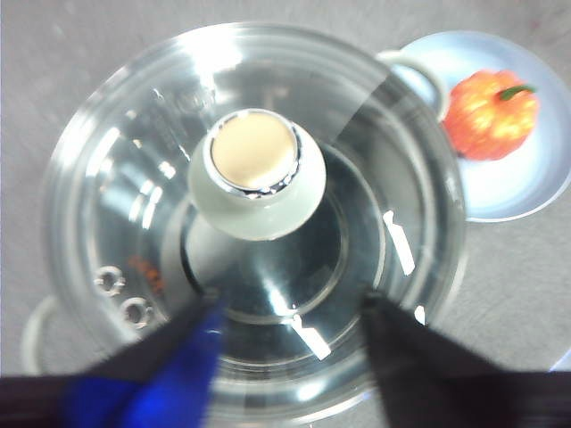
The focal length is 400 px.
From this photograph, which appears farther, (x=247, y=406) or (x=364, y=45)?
(x=364, y=45)

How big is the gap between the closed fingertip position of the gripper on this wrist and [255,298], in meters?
0.179

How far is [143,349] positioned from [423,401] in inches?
2.38

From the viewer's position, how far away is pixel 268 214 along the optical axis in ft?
0.635

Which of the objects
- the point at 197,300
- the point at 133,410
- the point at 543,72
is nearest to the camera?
the point at 133,410

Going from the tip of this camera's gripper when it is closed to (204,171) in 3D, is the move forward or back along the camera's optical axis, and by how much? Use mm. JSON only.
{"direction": "forward", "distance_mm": 53}

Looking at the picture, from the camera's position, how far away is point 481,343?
1.116 feet

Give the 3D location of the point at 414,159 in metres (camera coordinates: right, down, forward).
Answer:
(0.075, -0.034, 0.250)

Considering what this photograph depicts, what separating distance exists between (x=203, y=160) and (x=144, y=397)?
120mm

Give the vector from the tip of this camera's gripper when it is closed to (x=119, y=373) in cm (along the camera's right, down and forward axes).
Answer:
(-3.3, 0.4, -5.4)

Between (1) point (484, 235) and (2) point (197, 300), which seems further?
(1) point (484, 235)

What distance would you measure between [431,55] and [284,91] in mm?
223

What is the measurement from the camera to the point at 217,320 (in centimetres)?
11.6

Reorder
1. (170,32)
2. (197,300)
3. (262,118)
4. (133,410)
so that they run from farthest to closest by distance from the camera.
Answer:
(170,32), (262,118), (197,300), (133,410)

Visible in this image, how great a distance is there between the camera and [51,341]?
339 mm

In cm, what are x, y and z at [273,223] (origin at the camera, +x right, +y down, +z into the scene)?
(-0.9, 0.4, 19.5)

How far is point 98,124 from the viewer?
0.246 m

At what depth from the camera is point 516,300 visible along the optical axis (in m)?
0.351

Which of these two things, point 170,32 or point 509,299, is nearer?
point 509,299

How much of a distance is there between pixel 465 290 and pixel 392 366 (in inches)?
11.16

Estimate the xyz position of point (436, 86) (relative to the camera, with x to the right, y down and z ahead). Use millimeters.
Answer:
(103, -92, 291)

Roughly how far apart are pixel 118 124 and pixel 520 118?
1.027 ft

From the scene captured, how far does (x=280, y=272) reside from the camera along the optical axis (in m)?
0.313

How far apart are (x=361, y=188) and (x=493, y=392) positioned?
0.232 m

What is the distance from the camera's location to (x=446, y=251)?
227mm

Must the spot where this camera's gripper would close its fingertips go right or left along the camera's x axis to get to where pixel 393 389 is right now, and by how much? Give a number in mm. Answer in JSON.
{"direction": "right", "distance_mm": 25}

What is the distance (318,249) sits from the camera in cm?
31.4
